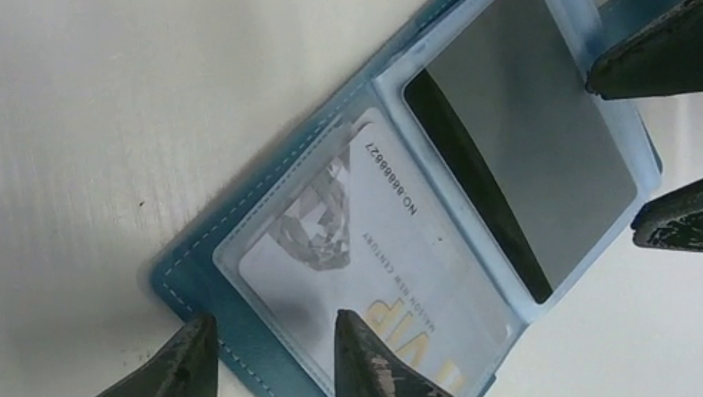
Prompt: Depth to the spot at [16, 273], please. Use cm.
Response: 12.5 centimetres

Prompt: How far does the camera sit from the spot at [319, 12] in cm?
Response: 16.2 centimetres

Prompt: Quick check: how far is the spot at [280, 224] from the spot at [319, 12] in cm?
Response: 5.5 centimetres

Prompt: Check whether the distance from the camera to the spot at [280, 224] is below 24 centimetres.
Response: yes

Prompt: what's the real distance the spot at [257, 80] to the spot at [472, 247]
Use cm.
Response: 7.8 centimetres

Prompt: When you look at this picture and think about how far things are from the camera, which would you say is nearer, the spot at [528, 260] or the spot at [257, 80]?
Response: the spot at [257, 80]

